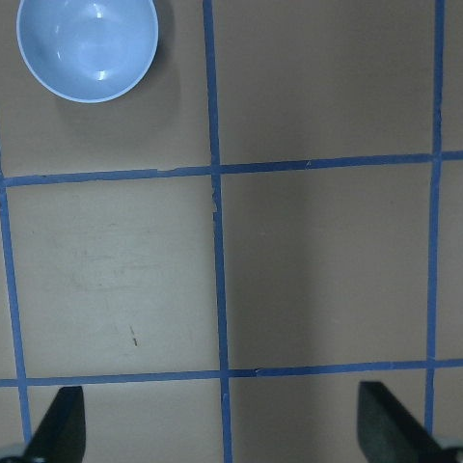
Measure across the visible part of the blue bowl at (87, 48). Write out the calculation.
Actual span ~ 12.9 cm
Opposite edges: (20, 51), (154, 51)
Apparent span = 154 - 20 = 134 px
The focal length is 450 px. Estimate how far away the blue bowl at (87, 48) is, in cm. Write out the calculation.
Depth = focal length * actual span / apparent span = 450 * 12.9 / 134 = 43.3 cm
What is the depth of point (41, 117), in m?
0.490
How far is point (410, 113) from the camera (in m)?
0.481
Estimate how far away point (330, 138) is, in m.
0.487
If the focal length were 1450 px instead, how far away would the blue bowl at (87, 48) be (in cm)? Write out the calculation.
Depth = focal length * actual span / apparent span = 1450 * 12.9 / 134 = 139.6 cm
